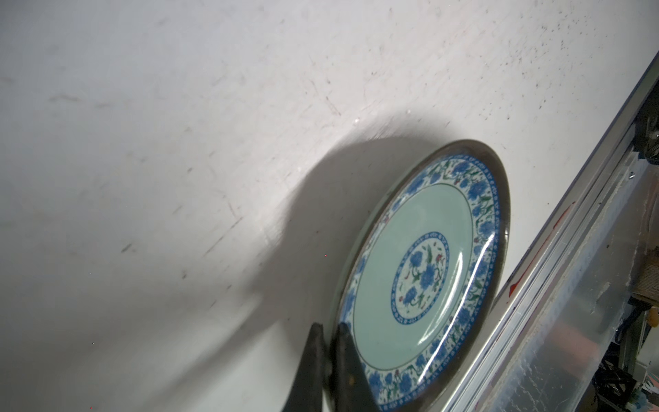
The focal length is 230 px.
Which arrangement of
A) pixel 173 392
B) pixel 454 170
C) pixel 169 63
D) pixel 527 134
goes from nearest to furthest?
pixel 169 63
pixel 173 392
pixel 454 170
pixel 527 134

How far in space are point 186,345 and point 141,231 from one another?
45 millimetres

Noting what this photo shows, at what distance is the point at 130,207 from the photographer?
0.069 meters

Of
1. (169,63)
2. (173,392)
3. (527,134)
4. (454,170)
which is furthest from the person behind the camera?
(527,134)

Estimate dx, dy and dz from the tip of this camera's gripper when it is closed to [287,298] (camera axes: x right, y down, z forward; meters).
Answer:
(-0.017, -0.010, 0.009)

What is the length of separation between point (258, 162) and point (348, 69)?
49 mm

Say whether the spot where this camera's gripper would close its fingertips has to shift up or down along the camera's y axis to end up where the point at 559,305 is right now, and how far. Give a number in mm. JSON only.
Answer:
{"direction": "down", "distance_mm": 72}

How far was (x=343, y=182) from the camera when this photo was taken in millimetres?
102

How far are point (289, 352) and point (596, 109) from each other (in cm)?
33.7

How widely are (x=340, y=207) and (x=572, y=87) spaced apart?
0.759 feet

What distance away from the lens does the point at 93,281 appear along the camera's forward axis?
0.226ft

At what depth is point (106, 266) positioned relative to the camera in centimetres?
7.0

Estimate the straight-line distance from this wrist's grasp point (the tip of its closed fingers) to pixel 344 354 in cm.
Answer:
2.1

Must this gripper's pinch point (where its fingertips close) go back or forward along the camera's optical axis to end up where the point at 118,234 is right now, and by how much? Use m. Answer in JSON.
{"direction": "back", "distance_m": 0.025}

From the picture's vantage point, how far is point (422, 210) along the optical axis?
4.81 inches

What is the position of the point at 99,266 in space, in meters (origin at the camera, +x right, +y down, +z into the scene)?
(-0.068, 0.018, 0.069)

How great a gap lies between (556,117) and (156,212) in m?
0.274

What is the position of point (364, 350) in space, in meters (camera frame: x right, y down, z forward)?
(0.019, 0.073, 0.122)

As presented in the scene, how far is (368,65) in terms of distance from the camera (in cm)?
9.5

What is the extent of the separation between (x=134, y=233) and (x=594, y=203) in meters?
0.441

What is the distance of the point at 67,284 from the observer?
0.217ft

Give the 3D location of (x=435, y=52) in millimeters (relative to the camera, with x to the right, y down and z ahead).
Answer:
(52, -67, 111)

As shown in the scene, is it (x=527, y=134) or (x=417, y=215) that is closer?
(x=417, y=215)

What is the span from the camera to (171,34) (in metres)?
0.064

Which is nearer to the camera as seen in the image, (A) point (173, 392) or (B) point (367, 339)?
(A) point (173, 392)

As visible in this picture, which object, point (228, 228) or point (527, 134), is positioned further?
point (527, 134)

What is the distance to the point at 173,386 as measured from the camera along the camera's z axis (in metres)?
0.088
